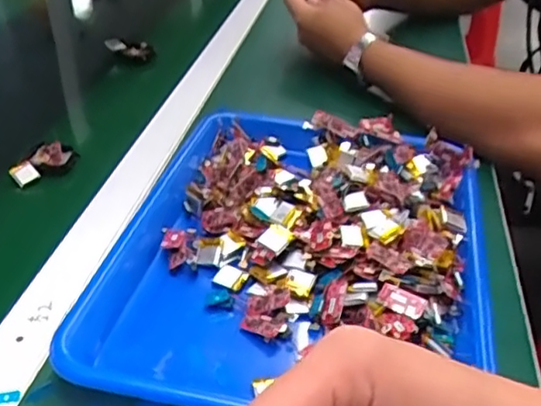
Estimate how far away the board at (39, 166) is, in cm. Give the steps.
Edges: (19, 187), (71, 146)
True size ≈ 5.9 cm
Size in the image = √((71 − 19)² + (187 − 146)²) = 66 px
Focal length ≈ 610 px
Depth = focal length × true size ÷ size in the image = 610 × 5.9 ÷ 66 = 54.5 cm
